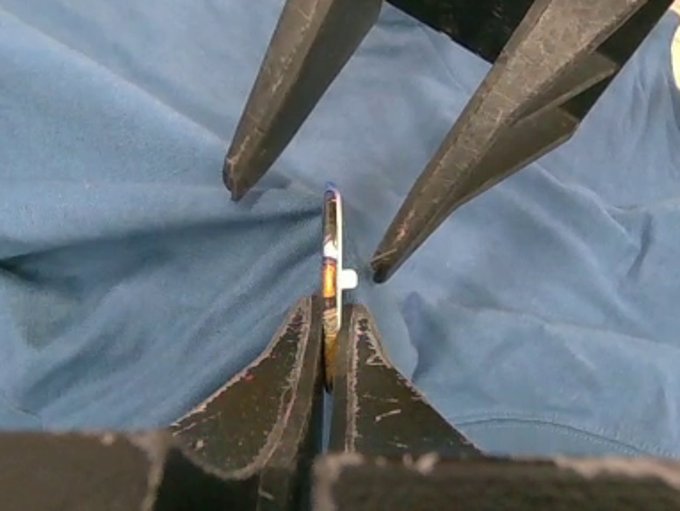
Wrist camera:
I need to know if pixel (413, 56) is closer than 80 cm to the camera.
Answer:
yes
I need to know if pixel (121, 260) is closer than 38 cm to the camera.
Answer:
yes
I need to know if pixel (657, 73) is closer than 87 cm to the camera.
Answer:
yes
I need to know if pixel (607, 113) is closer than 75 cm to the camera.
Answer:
yes
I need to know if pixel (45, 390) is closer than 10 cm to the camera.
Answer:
no
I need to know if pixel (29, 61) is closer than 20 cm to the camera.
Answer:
no
